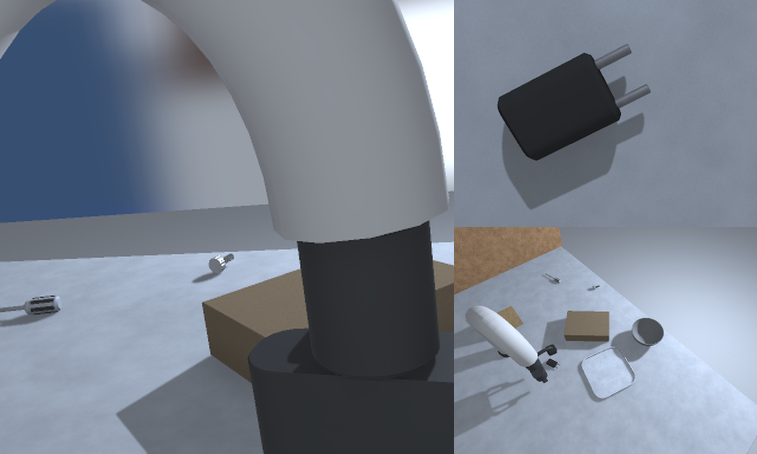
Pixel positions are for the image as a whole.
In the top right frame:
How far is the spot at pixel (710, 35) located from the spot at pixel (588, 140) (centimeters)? Best guess: 7.5 cm.
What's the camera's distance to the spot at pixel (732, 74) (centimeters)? Around 15.3 cm.
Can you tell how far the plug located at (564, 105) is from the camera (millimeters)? 145 mm from the camera.
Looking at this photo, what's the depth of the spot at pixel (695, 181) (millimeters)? About 163 mm.
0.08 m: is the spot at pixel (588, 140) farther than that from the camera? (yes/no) Yes
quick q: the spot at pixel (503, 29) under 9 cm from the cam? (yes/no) No
